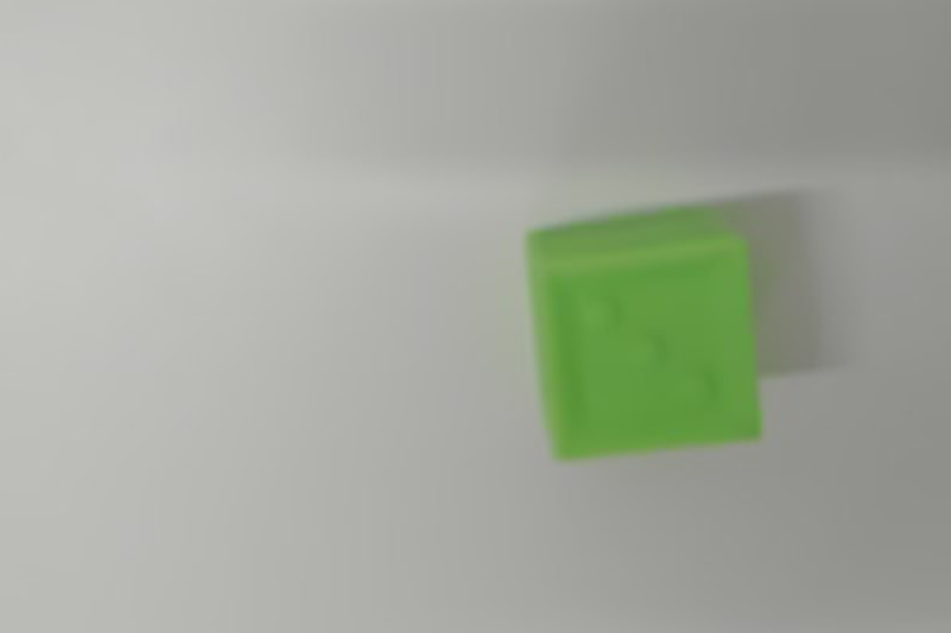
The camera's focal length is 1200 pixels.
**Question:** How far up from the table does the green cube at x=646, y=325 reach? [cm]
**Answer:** approx. 5.3 centimeters

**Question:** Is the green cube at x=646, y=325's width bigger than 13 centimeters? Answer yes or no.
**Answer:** no

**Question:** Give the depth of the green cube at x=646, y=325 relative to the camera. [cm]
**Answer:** approx. 31.0 centimeters

